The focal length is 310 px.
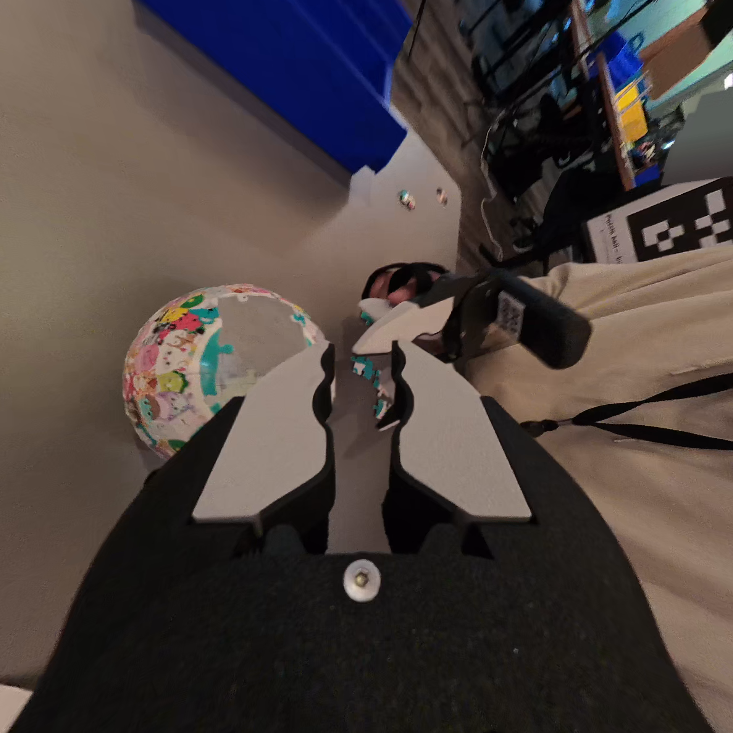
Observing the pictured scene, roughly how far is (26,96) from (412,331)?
1.059 feet

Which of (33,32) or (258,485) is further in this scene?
(33,32)

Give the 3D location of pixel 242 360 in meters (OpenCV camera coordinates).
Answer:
(-0.065, -0.003, 0.160)

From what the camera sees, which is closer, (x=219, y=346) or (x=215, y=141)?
(x=219, y=346)

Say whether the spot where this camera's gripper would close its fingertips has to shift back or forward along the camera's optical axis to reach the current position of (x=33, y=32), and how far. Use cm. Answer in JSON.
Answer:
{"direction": "forward", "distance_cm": 8.5}

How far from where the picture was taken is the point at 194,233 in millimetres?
279

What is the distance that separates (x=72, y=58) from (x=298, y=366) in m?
0.35

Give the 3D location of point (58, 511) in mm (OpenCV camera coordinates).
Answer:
(-193, 91, 193)

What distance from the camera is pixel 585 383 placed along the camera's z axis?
38.8 cm

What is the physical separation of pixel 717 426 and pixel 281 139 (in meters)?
0.56

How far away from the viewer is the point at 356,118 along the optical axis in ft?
1.18

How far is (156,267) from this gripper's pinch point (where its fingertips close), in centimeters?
21.7

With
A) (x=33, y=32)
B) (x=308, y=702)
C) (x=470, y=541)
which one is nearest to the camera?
(x=308, y=702)

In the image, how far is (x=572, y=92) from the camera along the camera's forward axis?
2.48 meters

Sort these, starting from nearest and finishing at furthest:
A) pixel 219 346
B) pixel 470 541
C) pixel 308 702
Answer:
pixel 308 702 < pixel 470 541 < pixel 219 346

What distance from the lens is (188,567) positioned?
0.177ft

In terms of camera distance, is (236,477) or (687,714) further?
(236,477)

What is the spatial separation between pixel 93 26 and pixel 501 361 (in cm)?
55.2

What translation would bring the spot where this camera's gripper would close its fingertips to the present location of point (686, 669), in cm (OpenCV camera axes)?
(28.2, 27.6, 12.7)

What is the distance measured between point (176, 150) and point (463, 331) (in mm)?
308

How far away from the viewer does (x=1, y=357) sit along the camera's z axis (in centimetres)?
18.9

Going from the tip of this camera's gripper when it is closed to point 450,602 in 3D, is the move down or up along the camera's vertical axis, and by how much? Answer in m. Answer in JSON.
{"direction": "down", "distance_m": 0.045}

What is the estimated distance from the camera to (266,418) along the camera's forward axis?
0.09 metres

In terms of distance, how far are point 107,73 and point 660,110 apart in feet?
18.84

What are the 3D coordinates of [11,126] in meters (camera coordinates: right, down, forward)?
(-0.244, -0.165, 0.211)

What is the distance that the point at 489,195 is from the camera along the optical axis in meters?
2.58

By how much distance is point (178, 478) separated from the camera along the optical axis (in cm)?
6.9
